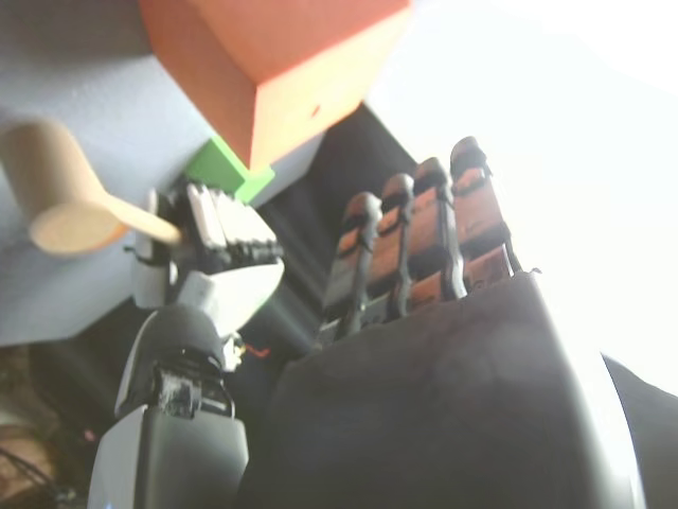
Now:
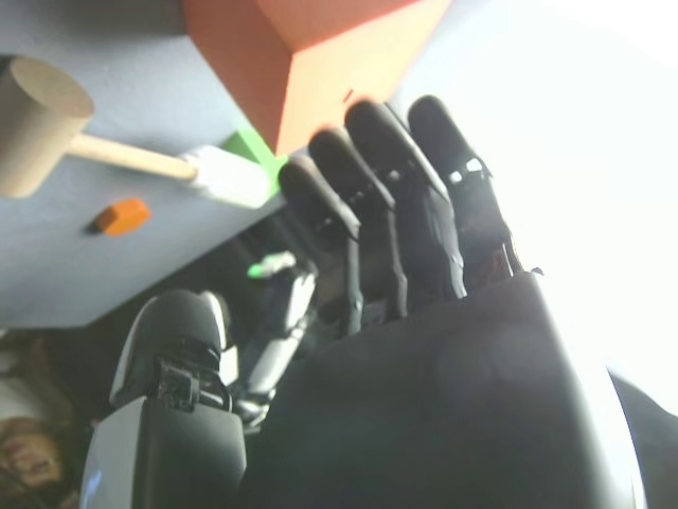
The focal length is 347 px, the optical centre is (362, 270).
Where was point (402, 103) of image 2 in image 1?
[376, 98]
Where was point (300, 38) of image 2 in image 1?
[263, 72]
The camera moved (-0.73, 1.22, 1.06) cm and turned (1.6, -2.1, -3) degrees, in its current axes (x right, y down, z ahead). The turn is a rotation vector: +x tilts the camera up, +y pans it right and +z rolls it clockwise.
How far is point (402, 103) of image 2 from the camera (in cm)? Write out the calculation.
Same point in image 1: (376, 98)
Lens distortion: small
With the camera's turn undone = (376, 98) rotated by (-1.6, 2.1, 3) degrees = (397, 111)
Shift in y = 111 - 103 = 8 px, too small to triangulate
Estimated depth: about 69.5 cm
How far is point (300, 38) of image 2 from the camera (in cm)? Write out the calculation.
Same point in image 1: (263, 72)
Lens distortion: small
With the camera's turn undone = (263, 72) rotated by (-1.6, 2.1, 3) degrees = (288, 82)
Shift in y = 82 - 38 = 44 px
Pixels from centre = 82 - 270 = -188 px
Depth = (focal length * move down - pixels from centre * move ahead) / shift = (347 * 1.22 - (-188) * 1.06) / 44 = (423.34 - (-199.28)) / 44 = 622.62 / 44 = 14.2 cm
